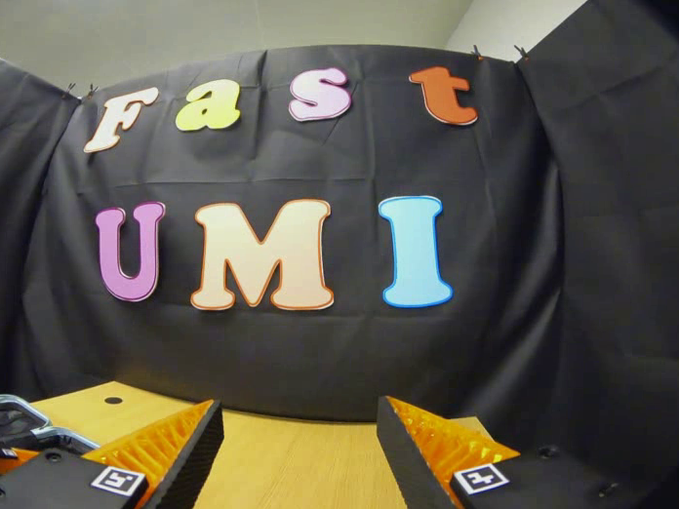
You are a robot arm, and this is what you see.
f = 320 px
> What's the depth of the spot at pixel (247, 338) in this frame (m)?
about 0.708 m
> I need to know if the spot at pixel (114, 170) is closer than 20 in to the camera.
no
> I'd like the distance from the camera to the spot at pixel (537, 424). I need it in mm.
about 671 mm
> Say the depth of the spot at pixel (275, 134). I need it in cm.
about 79.8 cm
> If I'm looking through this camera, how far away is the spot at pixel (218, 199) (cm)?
about 75.7 cm
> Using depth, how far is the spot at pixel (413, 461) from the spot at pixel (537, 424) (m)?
about 0.960 m
